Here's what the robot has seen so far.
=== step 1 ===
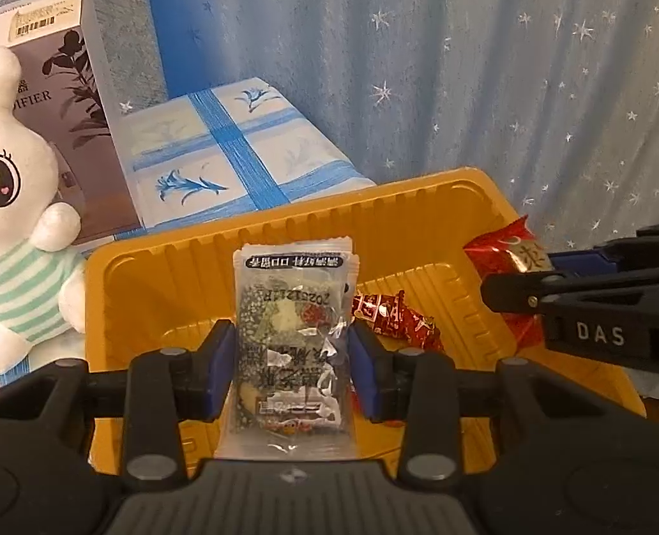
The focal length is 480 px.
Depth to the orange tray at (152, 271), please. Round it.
28 cm
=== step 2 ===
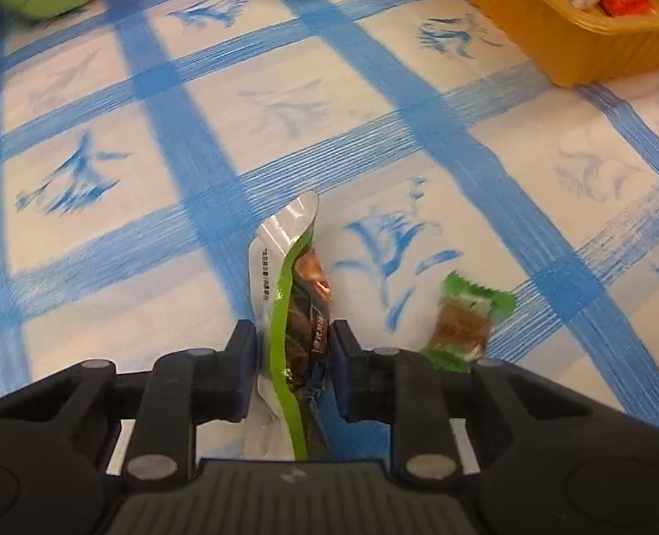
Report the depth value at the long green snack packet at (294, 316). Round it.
15 cm
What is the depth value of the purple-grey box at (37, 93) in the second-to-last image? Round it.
26 cm
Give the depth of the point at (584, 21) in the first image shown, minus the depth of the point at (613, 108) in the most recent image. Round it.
35 cm
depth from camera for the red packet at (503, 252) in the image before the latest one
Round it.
22 cm
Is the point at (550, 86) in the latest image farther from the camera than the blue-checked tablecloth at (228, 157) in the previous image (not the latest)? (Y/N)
N
